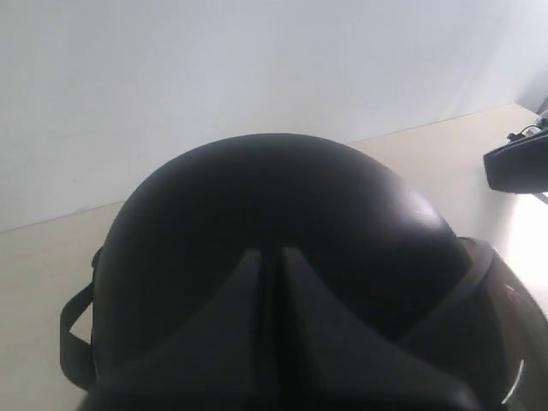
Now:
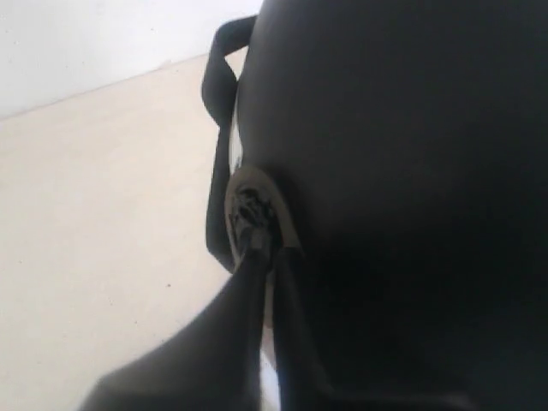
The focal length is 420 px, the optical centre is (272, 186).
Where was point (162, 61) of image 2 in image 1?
[78, 207]
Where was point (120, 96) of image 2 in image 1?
[30, 238]
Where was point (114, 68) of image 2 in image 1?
[29, 213]
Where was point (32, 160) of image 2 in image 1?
out of view
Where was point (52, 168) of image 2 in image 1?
out of view
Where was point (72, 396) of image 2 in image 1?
out of view
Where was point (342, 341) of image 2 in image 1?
on the gripper
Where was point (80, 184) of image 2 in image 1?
out of view
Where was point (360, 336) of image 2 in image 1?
on the gripper
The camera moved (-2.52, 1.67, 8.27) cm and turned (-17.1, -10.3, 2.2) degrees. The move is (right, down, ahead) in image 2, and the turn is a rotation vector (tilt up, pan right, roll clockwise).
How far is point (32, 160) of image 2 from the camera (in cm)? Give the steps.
Same point in image 1: out of view, so can't triangulate
Depth ~ 50.9 cm
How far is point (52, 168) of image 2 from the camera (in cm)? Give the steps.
Same point in image 1: out of view, so can't triangulate
Depth ~ 50.6 cm
